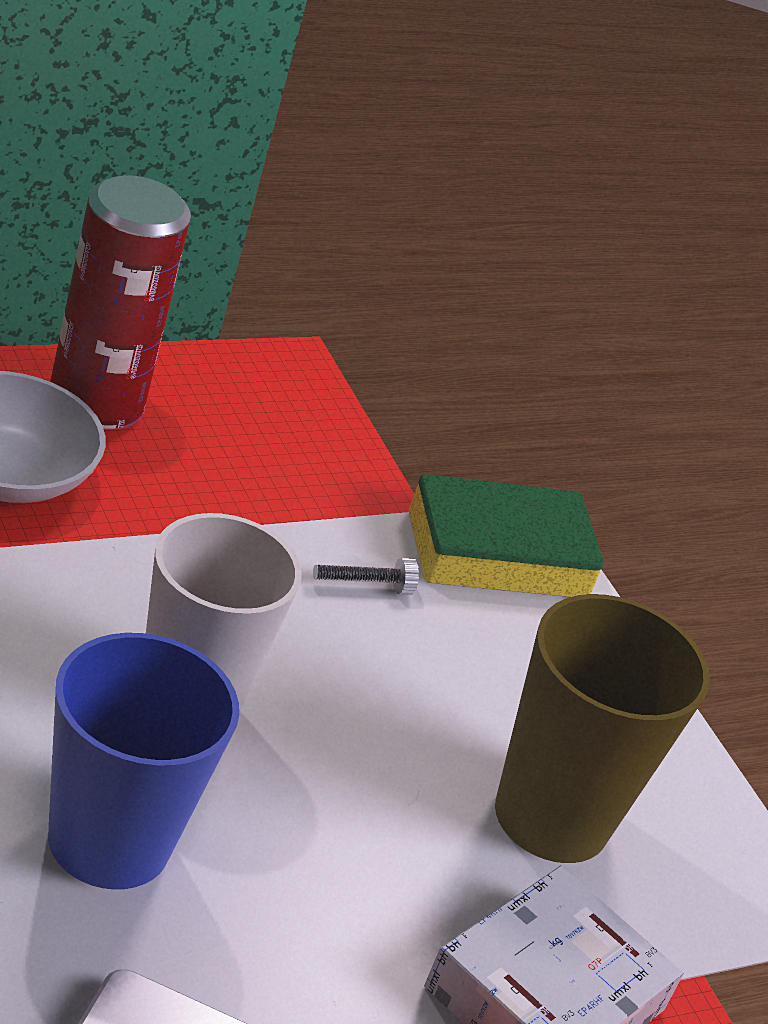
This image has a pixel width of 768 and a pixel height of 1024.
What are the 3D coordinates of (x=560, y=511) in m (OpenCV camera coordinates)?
(0.096, 0.000, 1.219)

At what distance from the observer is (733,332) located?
284.4 cm

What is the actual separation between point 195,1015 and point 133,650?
6.18 inches

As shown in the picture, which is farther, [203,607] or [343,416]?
[343,416]

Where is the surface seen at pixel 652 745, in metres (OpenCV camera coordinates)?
(0.119, 0.103, 0.996)

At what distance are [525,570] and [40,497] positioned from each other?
25.7 cm

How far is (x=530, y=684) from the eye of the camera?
3.318 ft

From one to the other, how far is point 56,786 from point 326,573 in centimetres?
24.6

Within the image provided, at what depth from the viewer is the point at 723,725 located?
2250 mm

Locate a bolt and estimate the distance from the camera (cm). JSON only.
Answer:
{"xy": [397, 575], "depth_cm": 116.5}

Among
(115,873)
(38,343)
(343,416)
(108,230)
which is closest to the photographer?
(115,873)

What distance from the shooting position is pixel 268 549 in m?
1.036

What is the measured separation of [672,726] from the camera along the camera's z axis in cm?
99.1

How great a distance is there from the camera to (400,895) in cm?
101.1

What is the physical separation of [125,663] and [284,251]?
5.874 feet

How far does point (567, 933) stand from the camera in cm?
98.1

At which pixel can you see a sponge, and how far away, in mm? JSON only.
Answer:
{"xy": [504, 536], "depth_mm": 1189}

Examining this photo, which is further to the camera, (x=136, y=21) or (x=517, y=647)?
(x=136, y=21)

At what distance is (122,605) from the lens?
1.111m
